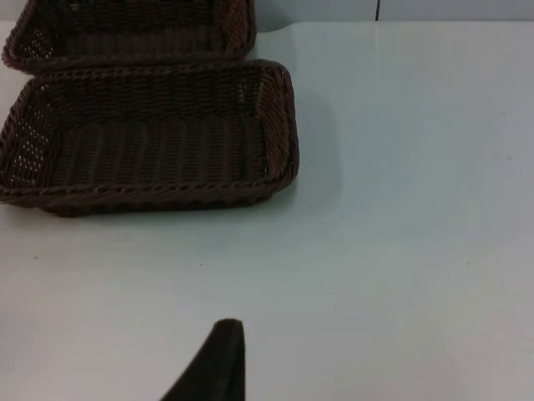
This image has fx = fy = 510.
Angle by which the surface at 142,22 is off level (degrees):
77
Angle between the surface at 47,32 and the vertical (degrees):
14
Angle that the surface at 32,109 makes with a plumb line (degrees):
20
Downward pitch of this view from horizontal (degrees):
48
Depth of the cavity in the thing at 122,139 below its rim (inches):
2.0
